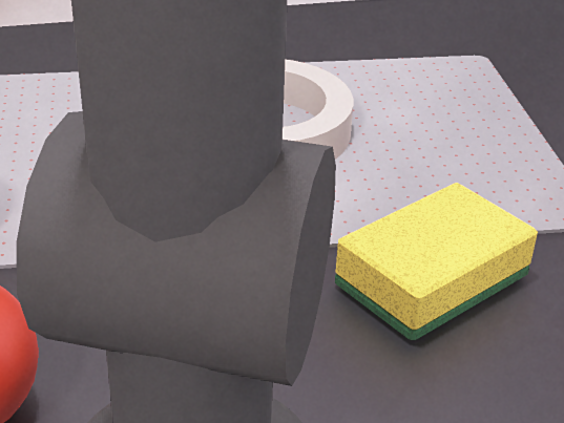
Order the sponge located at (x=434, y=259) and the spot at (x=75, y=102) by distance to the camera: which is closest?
The sponge located at (x=434, y=259) is nearer the lens.
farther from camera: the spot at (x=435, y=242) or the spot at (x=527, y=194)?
The spot at (x=527, y=194) is the farther one.
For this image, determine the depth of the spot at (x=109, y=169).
Close to 27.2 centimeters.
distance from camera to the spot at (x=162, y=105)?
It's roughly 25.3 centimeters from the lens.
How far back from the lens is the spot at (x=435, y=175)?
Roughly 60.3 centimeters.
